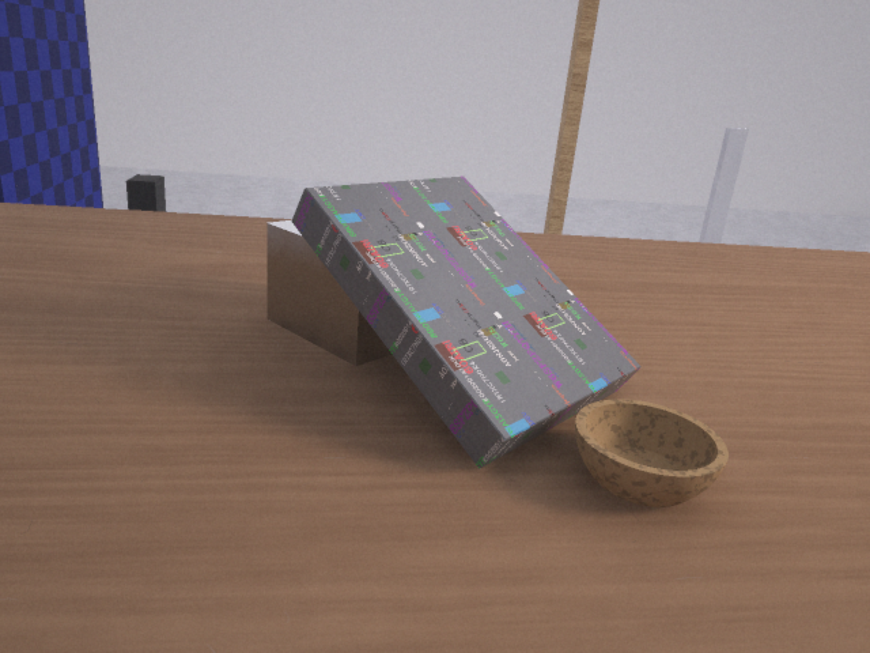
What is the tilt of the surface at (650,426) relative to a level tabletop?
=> About 68 degrees.
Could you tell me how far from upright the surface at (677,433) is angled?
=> About 19 degrees.
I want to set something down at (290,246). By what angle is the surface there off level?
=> About 90 degrees.
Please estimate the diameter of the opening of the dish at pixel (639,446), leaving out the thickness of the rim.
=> About 5 centimeters.
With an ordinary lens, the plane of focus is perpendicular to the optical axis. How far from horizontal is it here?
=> About 69 degrees.
